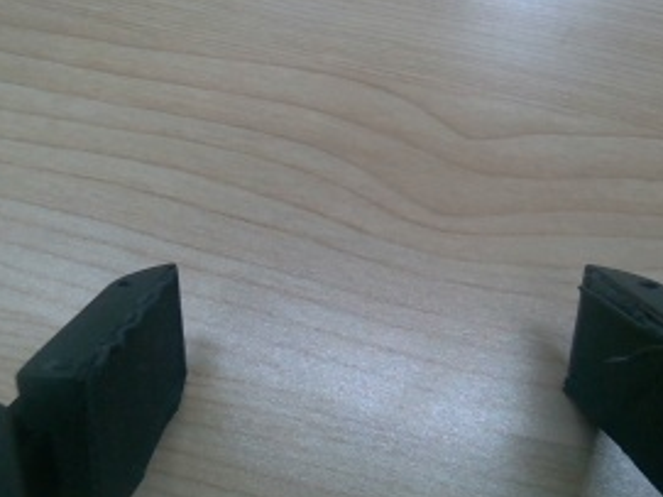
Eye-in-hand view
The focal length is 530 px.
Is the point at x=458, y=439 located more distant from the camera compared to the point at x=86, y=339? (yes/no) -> Yes.
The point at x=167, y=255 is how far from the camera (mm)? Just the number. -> 119
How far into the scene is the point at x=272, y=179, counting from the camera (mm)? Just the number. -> 129
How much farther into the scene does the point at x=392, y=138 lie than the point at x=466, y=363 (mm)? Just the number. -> 29
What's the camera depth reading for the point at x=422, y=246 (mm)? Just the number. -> 119
